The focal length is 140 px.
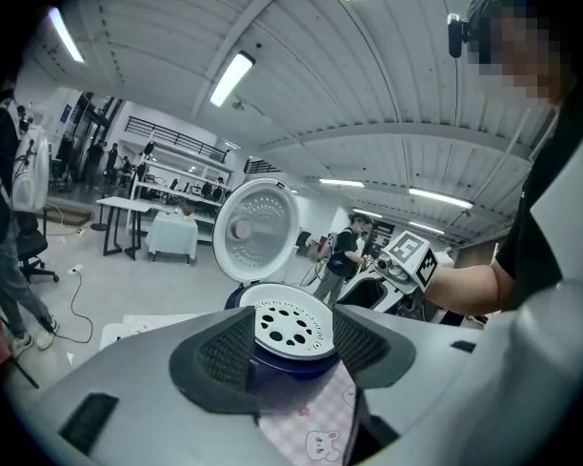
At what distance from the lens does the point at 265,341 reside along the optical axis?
0.616ft

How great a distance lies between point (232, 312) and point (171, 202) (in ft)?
12.163

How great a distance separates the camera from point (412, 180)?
8.162 ft

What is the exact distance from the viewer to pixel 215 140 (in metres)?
3.324

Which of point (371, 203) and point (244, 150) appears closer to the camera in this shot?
point (244, 150)

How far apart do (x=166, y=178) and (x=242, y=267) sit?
11.597ft

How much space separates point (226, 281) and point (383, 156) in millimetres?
3497

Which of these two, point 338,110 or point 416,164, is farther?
point 416,164

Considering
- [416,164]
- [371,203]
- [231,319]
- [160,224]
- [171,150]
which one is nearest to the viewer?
[231,319]

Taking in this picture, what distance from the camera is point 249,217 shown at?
0.320 meters

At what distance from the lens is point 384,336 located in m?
0.044

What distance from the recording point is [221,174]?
3243 millimetres

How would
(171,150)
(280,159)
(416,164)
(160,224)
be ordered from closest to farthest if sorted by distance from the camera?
(160,224), (416,164), (171,150), (280,159)

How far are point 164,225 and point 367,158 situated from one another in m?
3.706

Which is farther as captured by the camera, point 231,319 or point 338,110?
point 338,110

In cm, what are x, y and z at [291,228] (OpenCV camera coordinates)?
(-0.2, -1.5, 44.8)

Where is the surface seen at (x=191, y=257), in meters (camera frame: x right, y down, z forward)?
(-1.555, 0.380, 1.979)

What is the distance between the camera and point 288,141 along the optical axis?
2.885 meters

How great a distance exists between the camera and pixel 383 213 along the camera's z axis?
4.140 m

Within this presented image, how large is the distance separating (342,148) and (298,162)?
1403mm

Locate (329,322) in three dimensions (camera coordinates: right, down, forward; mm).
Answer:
(92, 218, 311)

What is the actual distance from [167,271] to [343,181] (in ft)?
12.387

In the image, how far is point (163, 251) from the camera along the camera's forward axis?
5.558ft
